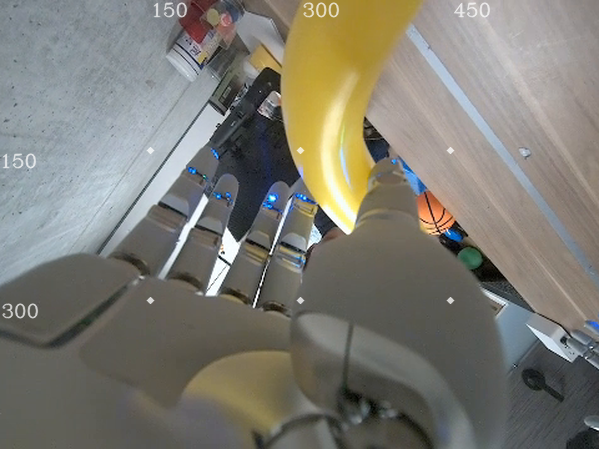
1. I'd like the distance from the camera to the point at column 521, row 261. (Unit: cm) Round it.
70 cm.
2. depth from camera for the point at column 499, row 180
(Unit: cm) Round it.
50 cm.
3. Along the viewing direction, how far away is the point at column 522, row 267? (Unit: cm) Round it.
72 cm.
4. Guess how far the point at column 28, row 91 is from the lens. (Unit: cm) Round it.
48 cm.
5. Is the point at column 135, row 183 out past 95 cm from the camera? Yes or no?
Yes.
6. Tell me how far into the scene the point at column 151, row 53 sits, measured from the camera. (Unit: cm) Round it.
81 cm.
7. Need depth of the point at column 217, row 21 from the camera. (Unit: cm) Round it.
72 cm.
